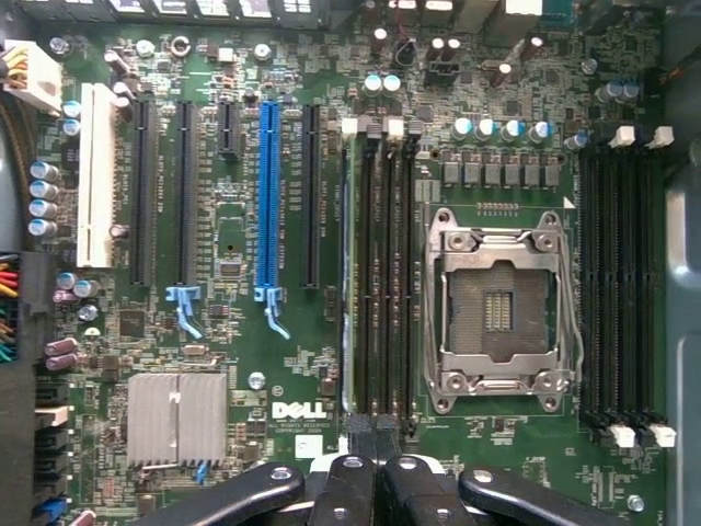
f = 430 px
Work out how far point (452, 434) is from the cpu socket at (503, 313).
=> 6.7 centimetres.
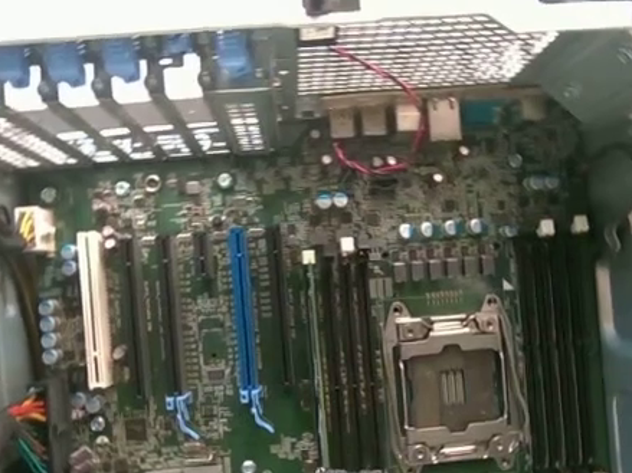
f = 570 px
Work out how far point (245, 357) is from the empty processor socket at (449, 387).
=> 12.1 centimetres.
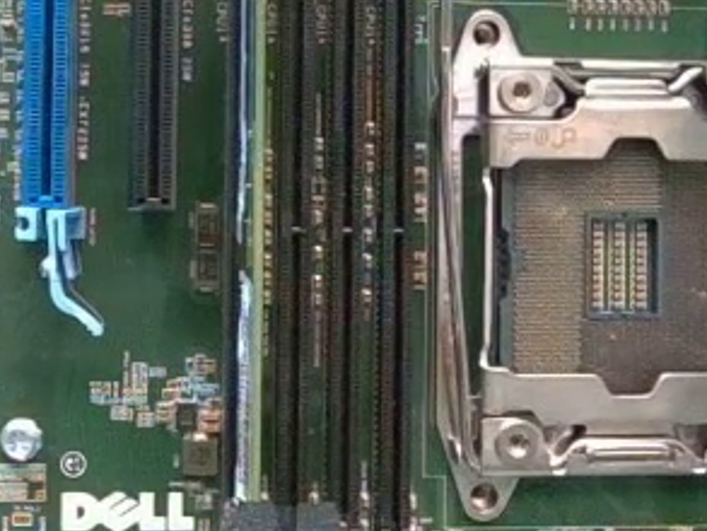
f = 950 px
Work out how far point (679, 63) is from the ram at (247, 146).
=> 9.3 centimetres.
